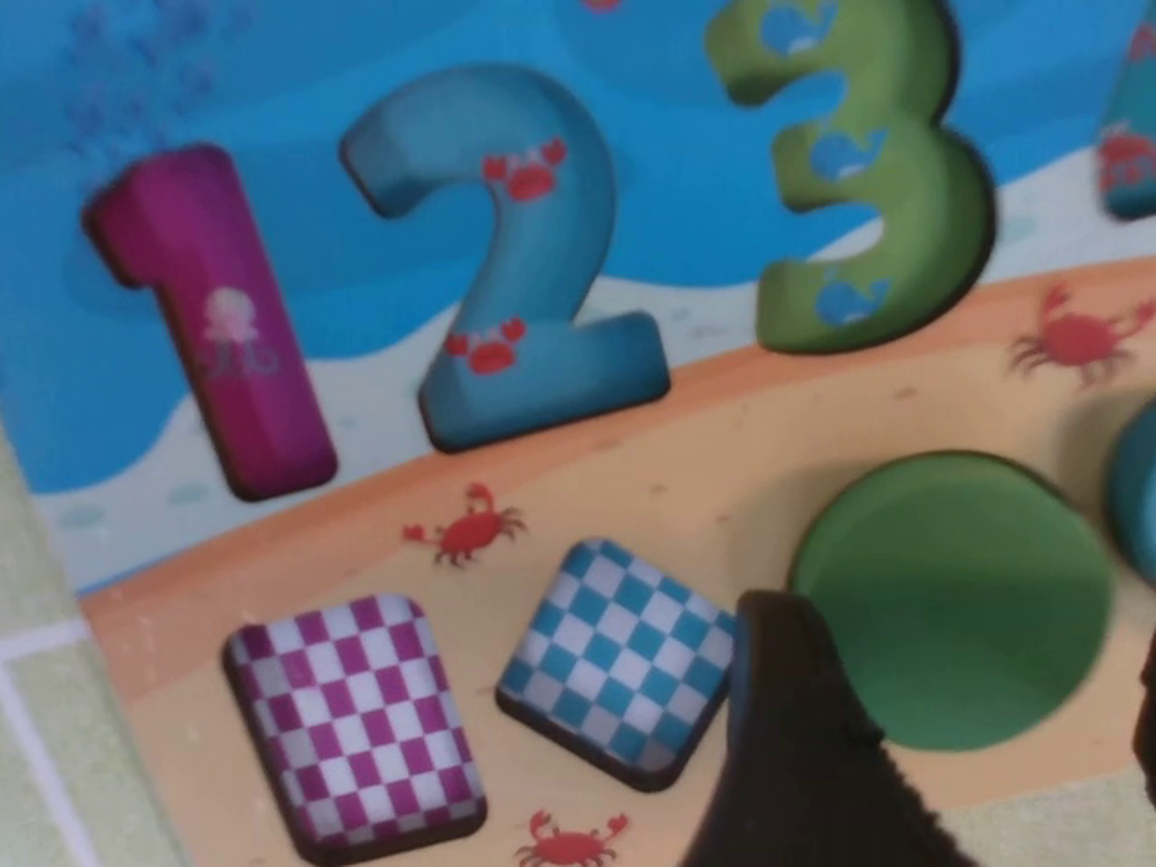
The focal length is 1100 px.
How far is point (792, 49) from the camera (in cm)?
11.2
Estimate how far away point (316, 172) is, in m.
0.114
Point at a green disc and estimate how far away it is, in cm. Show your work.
Pixel: (956, 602)
Endpoints: (882, 466), (1042, 717)
Apparent span = sqrt((1042 - 882)^2 + (717 - 466)^2) = 298 px
Actual span: about 3.2 cm
Depth = focal length * actual span / apparent span = 1100 * 3.2 / 298 = 11.8 cm
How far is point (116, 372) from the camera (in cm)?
11.9
